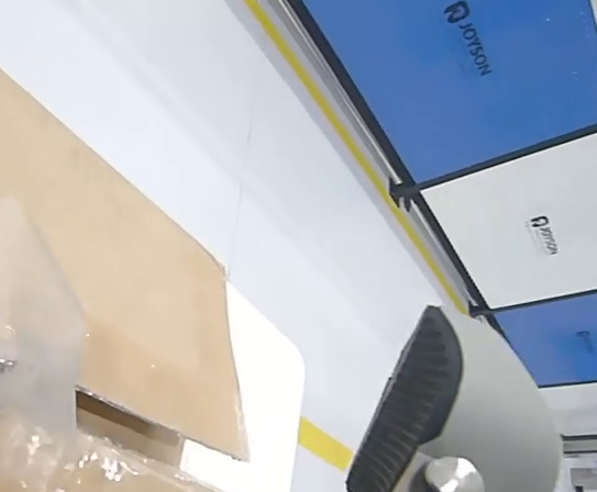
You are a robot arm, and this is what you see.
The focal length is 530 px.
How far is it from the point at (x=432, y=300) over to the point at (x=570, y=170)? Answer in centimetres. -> Roughly 96.6 cm.
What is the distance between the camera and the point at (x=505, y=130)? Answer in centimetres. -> Roughly 290.3 cm.
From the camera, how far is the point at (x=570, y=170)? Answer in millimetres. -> Roughly 3065 mm.
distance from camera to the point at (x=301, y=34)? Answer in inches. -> Roughly 102.4 in.
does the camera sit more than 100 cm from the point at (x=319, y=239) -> Yes.
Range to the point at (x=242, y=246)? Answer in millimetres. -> Roughly 1755 mm.
